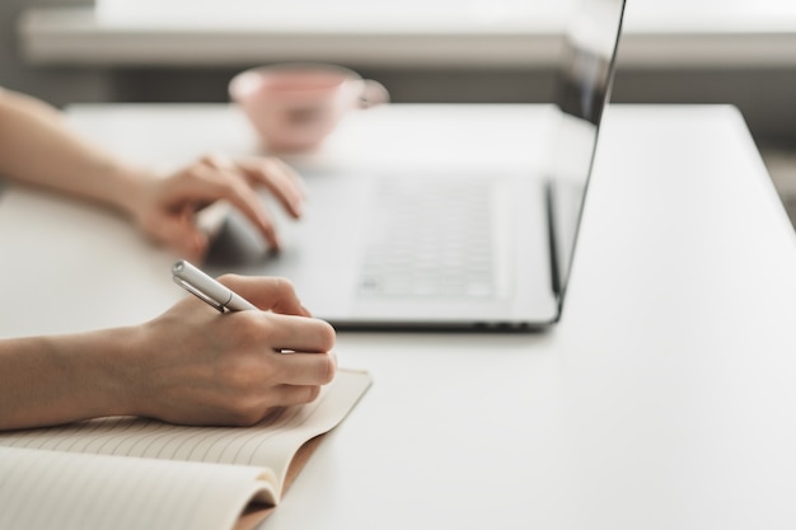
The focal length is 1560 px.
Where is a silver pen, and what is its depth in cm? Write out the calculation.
Location: (209, 289)
Edges: (172, 267), (256, 309)
Apparent size = √((256 - 172)² + (309 - 267)²) = 94 px
Real size ≈ 5.0 cm
Depth = focal length × real size / apparent size = 1560 × 5.0 / 94 = 83.0 cm
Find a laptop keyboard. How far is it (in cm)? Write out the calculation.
Location: (430, 242)
Edges: (364, 263), (491, 221)
Apparent size = √((491 - 364)² + (263 - 221)²) = 134 px
Real size ≈ 9.2 cm
Depth = focal length × real size / apparent size = 1560 × 9.2 / 134 = 107.1 cm
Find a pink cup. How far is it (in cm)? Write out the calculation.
Location: (300, 102)
Edges: (240, 107), (388, 93)
Apparent size = √((388 - 240)² + (107 - 93)²) = 149 px
Real size ≈ 12.3 cm
Depth = focal length × real size / apparent size = 1560 × 12.3 / 149 = 128.8 cm
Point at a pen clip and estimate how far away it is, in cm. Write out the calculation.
Location: (200, 295)
Edges: (174, 277), (225, 310)
Apparent size = √((225 - 174)² + (310 - 277)²) = 61 px
Real size ≈ 3.3 cm
Depth = focal length × real size / apparent size = 1560 × 3.3 / 61 = 84.4 cm
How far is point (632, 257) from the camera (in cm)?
105.9
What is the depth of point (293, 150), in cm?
130.2
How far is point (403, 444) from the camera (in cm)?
85.1
